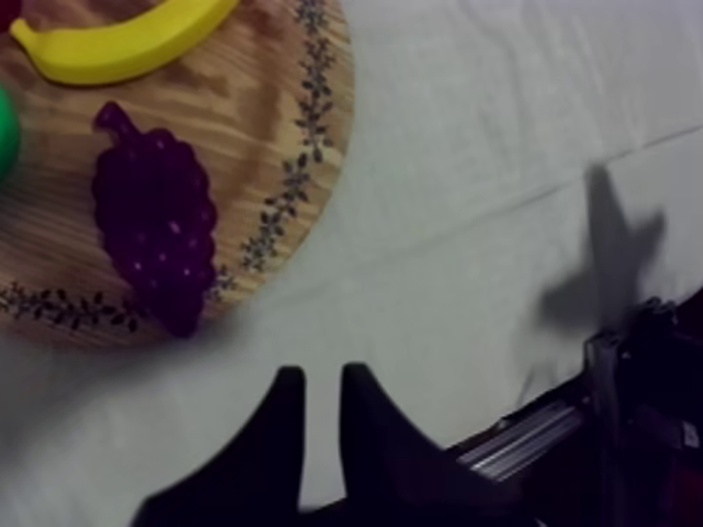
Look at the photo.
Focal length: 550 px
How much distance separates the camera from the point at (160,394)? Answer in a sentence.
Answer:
It's roughly 0.337m from the lens.
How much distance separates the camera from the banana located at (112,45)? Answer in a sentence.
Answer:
It's roughly 0.270m from the lens.
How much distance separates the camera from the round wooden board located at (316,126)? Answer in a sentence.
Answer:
It's roughly 0.340m from the lens.
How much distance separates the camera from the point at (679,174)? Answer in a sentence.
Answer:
It's roughly 0.476m from the lens.
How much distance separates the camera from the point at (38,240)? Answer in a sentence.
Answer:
It's roughly 0.298m from the lens.
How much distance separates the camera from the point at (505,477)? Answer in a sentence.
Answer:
It's roughly 0.438m from the lens.
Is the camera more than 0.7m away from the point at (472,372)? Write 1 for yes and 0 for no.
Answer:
0
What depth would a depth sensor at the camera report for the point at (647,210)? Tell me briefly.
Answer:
Roughly 0.463m from the viewpoint.
